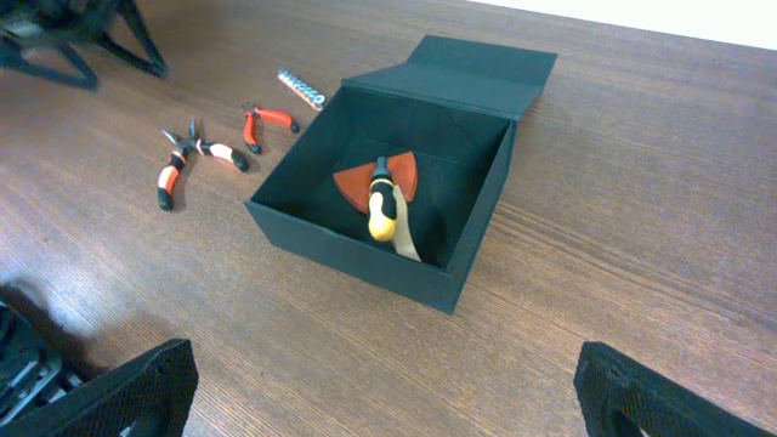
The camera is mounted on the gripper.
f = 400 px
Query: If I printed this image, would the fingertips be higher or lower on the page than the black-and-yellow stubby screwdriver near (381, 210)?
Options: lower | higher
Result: lower
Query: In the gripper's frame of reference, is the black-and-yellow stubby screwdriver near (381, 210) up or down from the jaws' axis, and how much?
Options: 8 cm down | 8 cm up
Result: 8 cm down
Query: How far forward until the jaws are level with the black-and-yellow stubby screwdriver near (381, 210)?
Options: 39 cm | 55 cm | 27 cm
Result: 27 cm
